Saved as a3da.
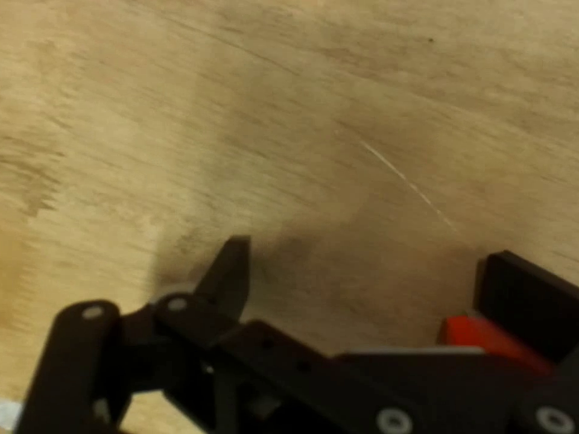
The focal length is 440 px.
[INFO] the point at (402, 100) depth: 14 cm
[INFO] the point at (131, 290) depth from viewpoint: 16 cm
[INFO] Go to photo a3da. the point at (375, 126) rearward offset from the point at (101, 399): 6 cm
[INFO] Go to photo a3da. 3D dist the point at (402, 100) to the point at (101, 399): 11 cm
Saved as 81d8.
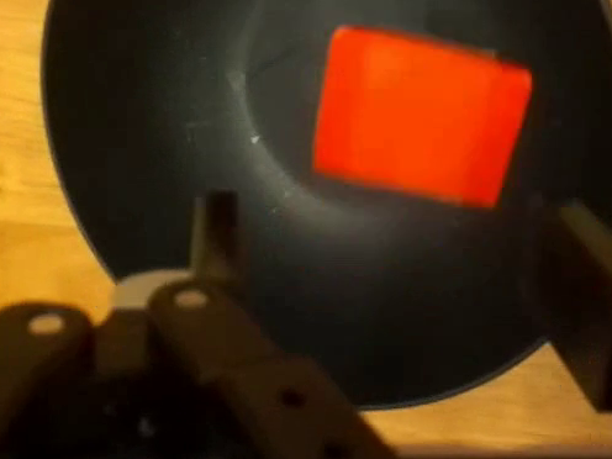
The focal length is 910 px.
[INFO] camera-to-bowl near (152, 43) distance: 31 cm
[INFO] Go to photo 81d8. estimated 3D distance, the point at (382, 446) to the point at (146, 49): 24 cm
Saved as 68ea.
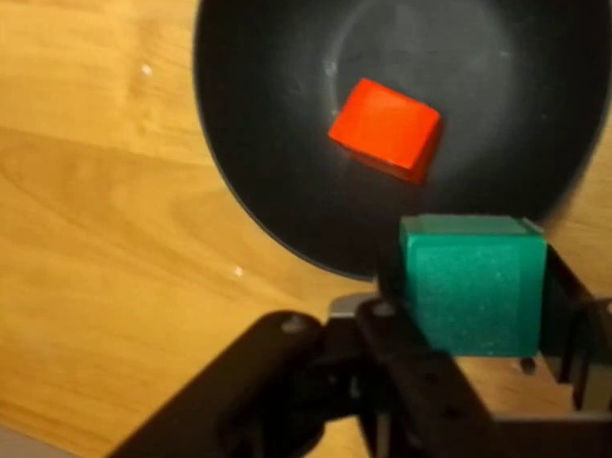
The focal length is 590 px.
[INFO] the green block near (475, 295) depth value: 14 cm
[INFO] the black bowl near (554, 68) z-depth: 25 cm
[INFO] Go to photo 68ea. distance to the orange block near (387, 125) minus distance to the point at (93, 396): -17 cm
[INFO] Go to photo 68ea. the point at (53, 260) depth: 44 cm
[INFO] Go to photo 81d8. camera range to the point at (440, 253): 31 cm
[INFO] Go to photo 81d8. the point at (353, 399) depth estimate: 28 cm
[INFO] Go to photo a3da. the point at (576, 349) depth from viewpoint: 9 cm
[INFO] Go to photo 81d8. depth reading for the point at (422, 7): 29 cm
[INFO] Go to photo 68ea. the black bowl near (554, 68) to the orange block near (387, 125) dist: 8 cm
